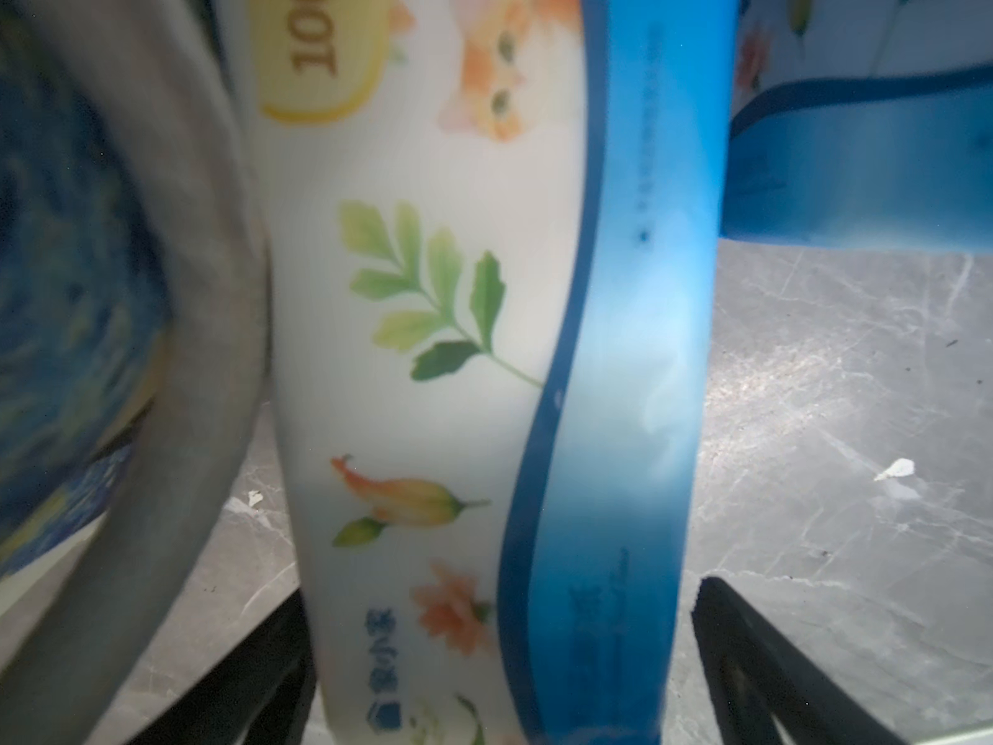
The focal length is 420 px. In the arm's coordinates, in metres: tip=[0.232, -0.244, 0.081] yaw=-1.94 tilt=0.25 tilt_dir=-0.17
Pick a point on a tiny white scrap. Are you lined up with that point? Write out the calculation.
Tiny white scrap: pixel (902, 467)
Where the gripper would land: (517, 601)
Offset right in the picture: about 0.135 m
Offset up in the picture: about 0.003 m
Picture right, in the arm's axes = (cos(yaw), sin(yaw)) = (cos(-1.94), sin(-1.94)) = (-0.361, -0.933)
Picture up, in the arm's axes = (-sin(yaw), cos(yaw)) = (0.933, -0.361)
Move = offset right * picture right + offset up * picture up = 0.135 * (-0.361, -0.933) + 0.003 * (0.933, -0.361) = (-0.046, -0.127) m
New position = tip + move = (0.232, -0.244) + (-0.046, -0.127) = (0.186, -0.371) m
Length of the move = sqrt((-0.046)^2 + (-0.127)^2) = 0.135 m
Lined up (within 0.02 m)? 0.135 >= 0.02, so no
